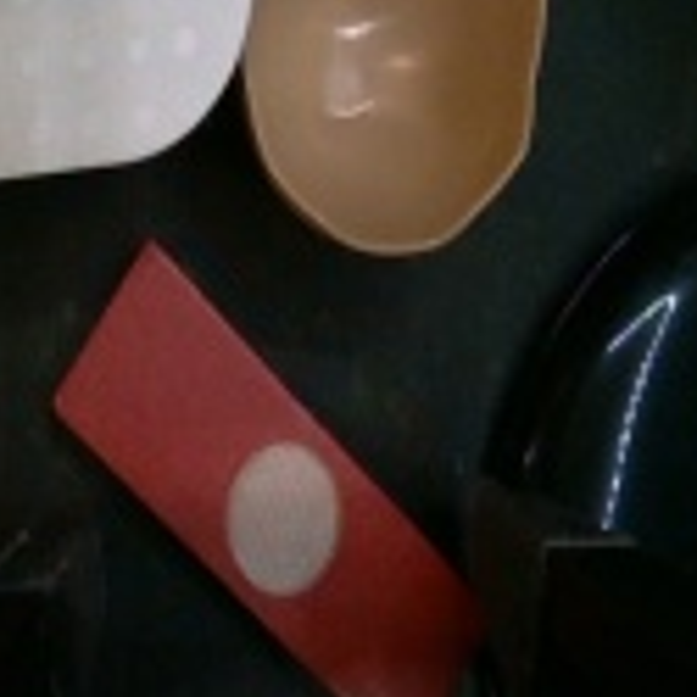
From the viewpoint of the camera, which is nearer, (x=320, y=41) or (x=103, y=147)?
(x=103, y=147)

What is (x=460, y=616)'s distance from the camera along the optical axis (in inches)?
5.84

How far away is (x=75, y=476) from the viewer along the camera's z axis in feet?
0.456

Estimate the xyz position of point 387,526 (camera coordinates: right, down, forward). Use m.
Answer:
(0.006, 0.022, 0.144)

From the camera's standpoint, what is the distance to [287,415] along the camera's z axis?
13.9 cm

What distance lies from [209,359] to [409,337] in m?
0.037

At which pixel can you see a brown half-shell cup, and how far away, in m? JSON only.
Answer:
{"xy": [393, 30], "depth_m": 0.136}

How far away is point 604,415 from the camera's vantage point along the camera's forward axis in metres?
0.152

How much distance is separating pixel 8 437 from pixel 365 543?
0.059m

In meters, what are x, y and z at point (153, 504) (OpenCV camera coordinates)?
(-0.030, 0.018, 0.133)

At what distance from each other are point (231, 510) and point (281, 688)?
0.030m

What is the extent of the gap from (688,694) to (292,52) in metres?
0.082

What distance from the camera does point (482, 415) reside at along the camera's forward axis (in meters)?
0.158

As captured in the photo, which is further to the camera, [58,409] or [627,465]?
[627,465]

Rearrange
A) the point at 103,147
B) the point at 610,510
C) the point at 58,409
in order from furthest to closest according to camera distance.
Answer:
the point at 610,510 → the point at 58,409 → the point at 103,147

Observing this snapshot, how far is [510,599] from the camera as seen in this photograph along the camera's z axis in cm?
13.5

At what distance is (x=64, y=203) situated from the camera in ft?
0.450

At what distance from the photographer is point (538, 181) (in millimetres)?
159
